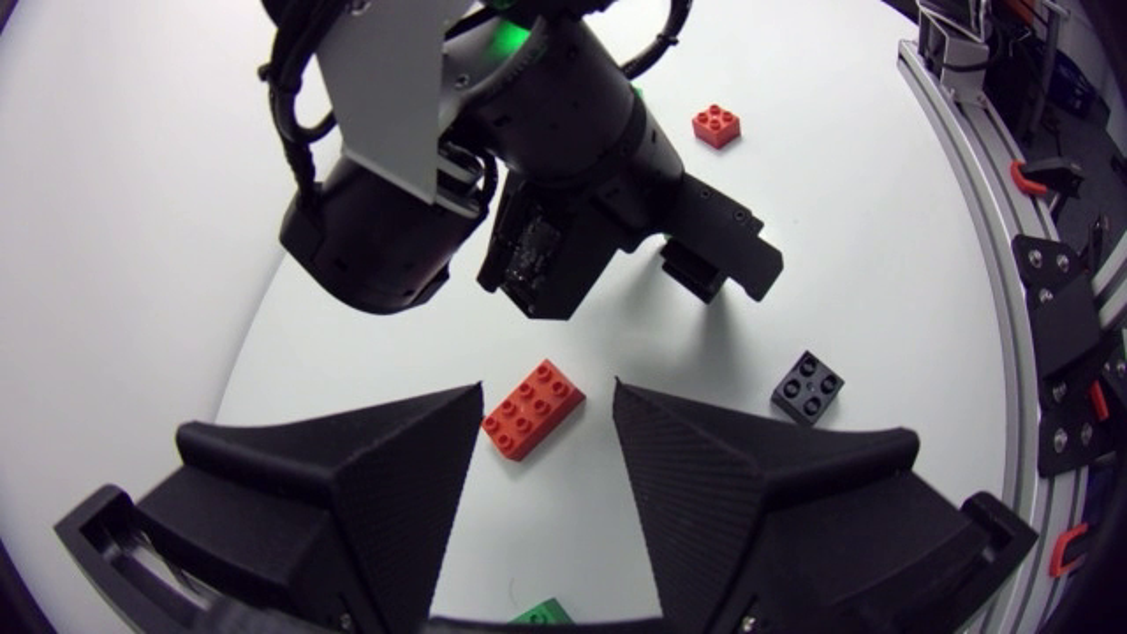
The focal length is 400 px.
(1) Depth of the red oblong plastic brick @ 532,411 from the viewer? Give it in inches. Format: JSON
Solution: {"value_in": 9.5}
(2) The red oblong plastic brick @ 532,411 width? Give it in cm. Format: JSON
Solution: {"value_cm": 3.6}
